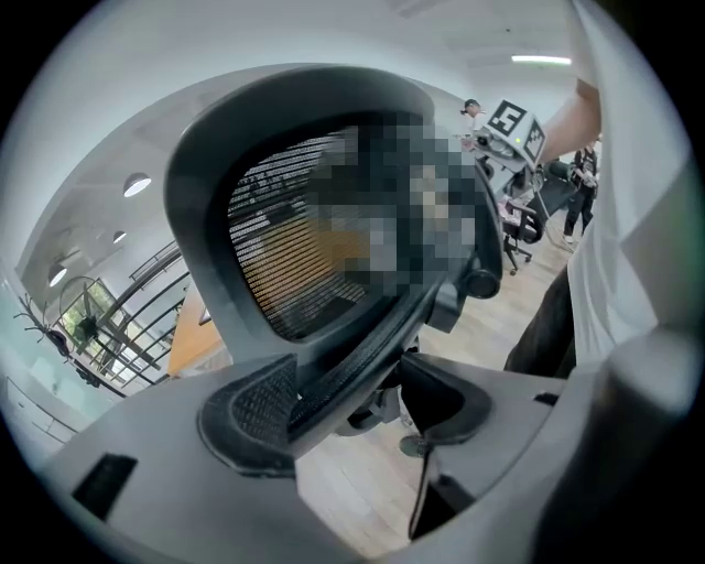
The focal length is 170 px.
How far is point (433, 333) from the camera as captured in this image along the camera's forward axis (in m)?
1.097

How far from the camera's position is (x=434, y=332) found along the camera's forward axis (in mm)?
1099

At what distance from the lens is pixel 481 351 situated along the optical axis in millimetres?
879

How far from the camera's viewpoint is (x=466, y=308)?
3.782 feet

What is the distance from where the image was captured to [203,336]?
1.658 ft
